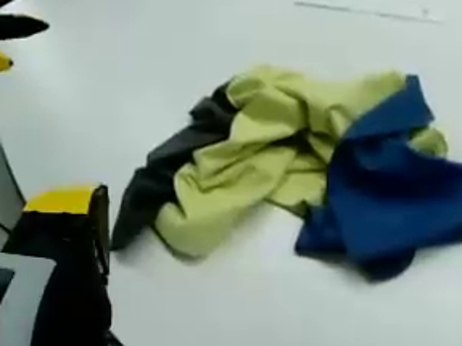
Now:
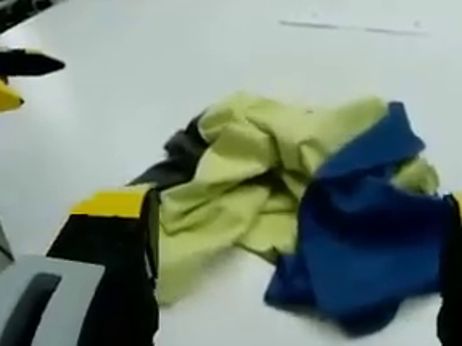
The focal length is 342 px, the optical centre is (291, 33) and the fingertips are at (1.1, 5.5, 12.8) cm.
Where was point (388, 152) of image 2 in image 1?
[405, 119]
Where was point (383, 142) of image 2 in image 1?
[401, 110]
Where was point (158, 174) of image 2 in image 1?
[190, 135]
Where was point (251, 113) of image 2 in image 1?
[279, 82]
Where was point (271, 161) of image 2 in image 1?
[299, 124]
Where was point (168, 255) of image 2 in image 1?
[201, 210]
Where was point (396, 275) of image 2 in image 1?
[413, 226]
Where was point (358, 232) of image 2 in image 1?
[380, 187]
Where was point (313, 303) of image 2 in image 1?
[342, 250]
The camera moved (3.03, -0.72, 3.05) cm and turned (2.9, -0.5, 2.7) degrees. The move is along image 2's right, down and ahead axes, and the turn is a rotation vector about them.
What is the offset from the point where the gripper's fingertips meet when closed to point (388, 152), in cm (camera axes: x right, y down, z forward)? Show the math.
Same point in image 1: (405, 119)
Lens distortion: too large to triangulate
Depth ≈ 23.6 cm
Right of the camera ≈ 7.2 cm
Down from the camera ≈ 8.8 cm
From the fingertips = (right, down, depth) − fingertips = (7.2, 8.8, 23.6) − (1.1, 5.5, 12.8) = (6.1, 3.3, 10.8) cm
Is that point where the fingertips would close? no
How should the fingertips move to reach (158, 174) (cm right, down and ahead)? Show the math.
Same point in image 1: (190, 135)
Lens distortion: too large to triangulate
Depth ≈ 27.7 cm
Right of the camera ≈ -12.2 cm
Down from the camera ≈ 12.9 cm
From the fingertips = (right, down, depth) − fingertips = (-12.2, 12.9, 27.7) − (1.1, 5.5, 12.8) = (-13.3, 7.4, 14.9) cm
Is that point where the fingertips would close? no
